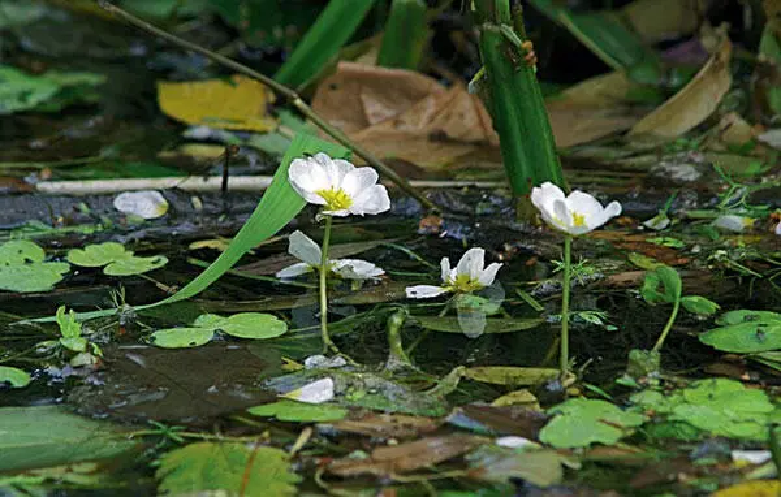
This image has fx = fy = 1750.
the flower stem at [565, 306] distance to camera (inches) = 13
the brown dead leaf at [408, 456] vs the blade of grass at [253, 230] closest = brown dead leaf
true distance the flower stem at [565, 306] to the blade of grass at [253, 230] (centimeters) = 7
